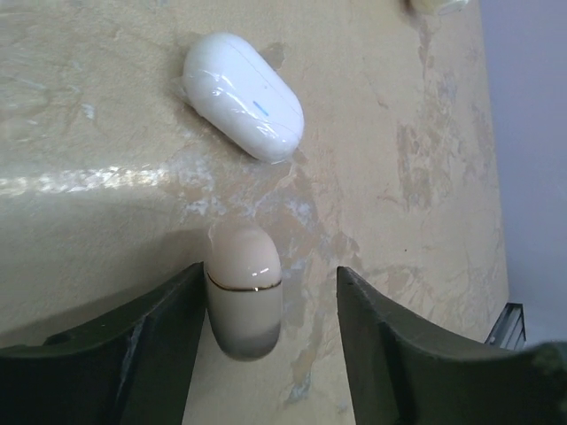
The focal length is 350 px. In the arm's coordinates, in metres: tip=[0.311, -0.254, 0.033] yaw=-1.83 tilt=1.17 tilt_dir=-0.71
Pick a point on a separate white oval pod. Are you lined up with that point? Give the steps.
Separate white oval pod: pixel (233, 88)
Where the gripper would land if lowered straight down: (233, 271)
Offset right in the picture ≈ -0.022 m
Offset up in the picture ≈ 0.076 m
Picture right, in the arm's axes = (cos(yaw), sin(yaw)) = (cos(-1.83), sin(-1.83)) = (-0.256, -0.967)
Picture up, in the arm's axes = (-sin(yaw), cos(yaw)) = (0.967, -0.256)
Move = offset right × picture right + offset up × picture up = -0.022 × (-0.256, -0.967) + 0.076 × (0.967, -0.256) = (0.079, 0.002) m
Goal = tip + move = (0.311, -0.254) + (0.079, 0.002) = (0.390, -0.252) m
Distance to move = √(0.079² + 0.002²) = 0.079 m
Lined up (within 0.02 m)? 0.079 ≥ 0.02, so no
